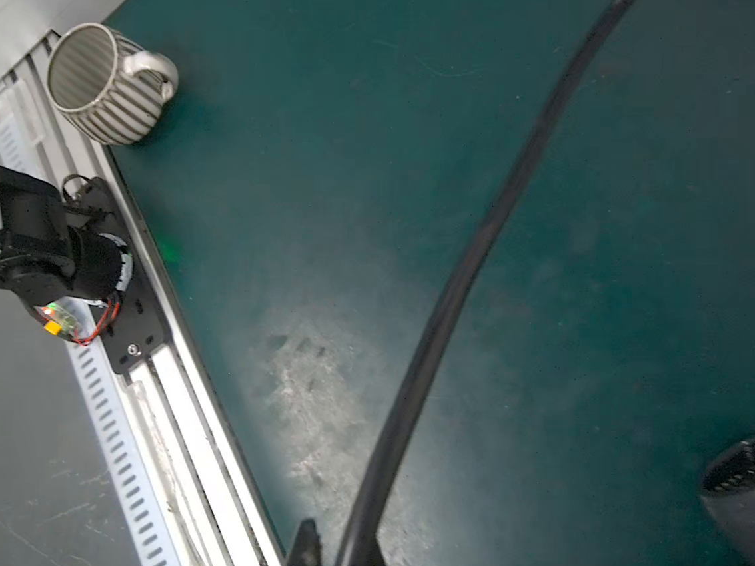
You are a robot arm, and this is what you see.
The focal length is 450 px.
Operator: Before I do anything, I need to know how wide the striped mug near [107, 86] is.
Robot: 12.3 centimeters
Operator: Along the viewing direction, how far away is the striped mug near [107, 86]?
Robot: 42.2 centimeters
